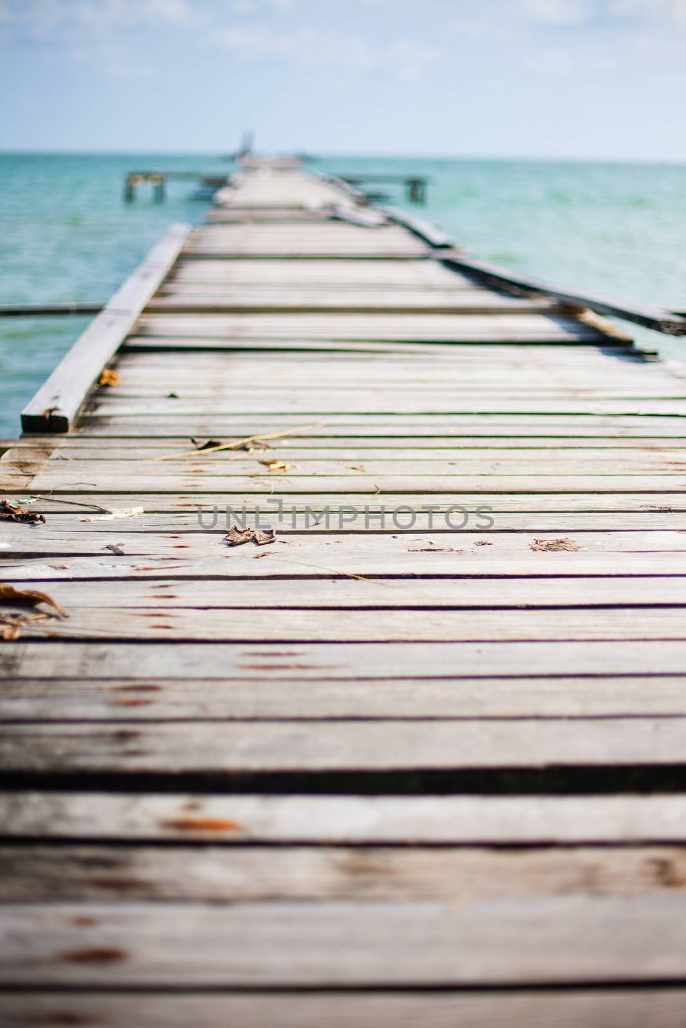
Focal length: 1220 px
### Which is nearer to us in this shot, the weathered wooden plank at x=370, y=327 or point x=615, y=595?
point x=615, y=595

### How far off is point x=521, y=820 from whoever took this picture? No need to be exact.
approx. 7 feet

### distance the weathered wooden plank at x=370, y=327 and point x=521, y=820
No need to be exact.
approx. 8 feet

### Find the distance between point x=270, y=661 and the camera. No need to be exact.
approx. 7 feet

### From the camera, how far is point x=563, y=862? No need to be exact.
approx. 6 feet

